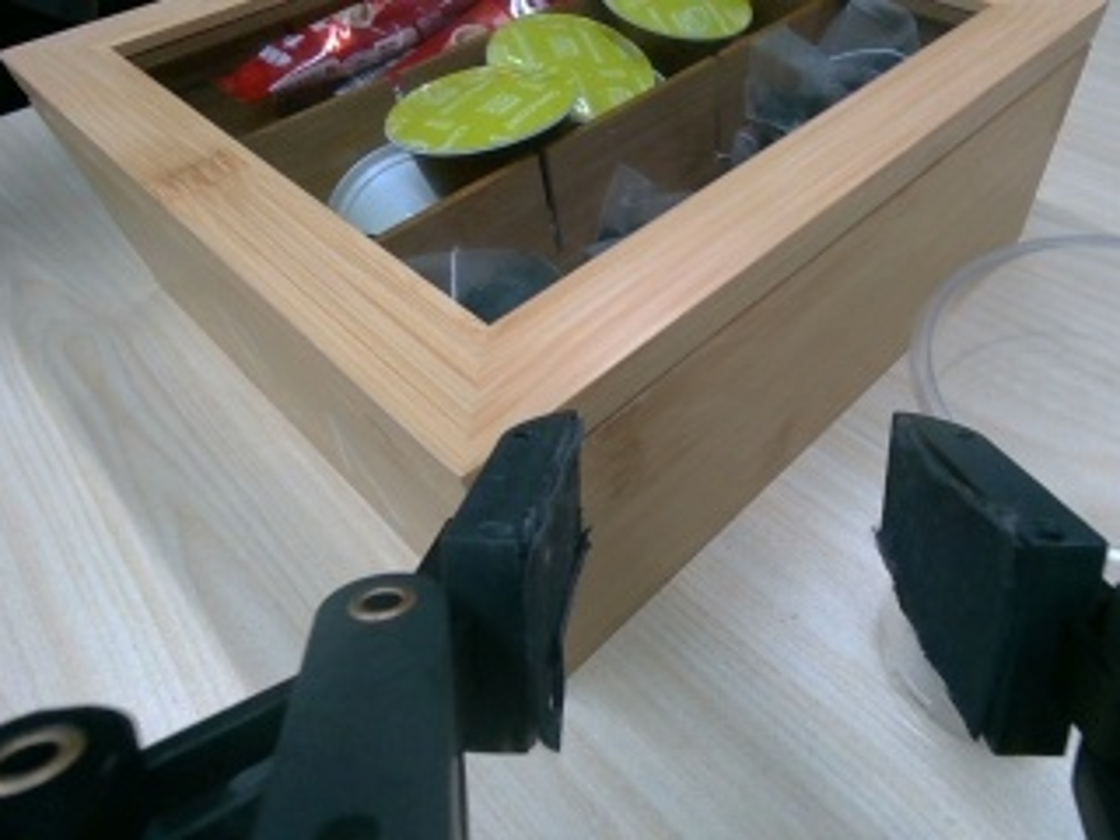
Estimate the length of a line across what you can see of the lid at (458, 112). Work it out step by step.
Real size: about 5.2 cm
Edge pixels: (385, 123), (575, 96)
Size in pixels = sqrt((575 - 385)^2 + (123 - 96)^2) = 192 px
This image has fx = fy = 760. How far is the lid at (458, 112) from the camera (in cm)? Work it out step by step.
Distance from the camera = focal length * real size / size in pixels = 760 * 5.2 / 192 = 20.6 cm
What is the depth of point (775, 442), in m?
0.204
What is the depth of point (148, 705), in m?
0.182
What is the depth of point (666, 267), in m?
0.145
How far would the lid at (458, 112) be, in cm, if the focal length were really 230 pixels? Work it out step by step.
Distance from the camera = focal length * real size / size in pixels = 230 * 5.2 / 192 = 6.2 cm
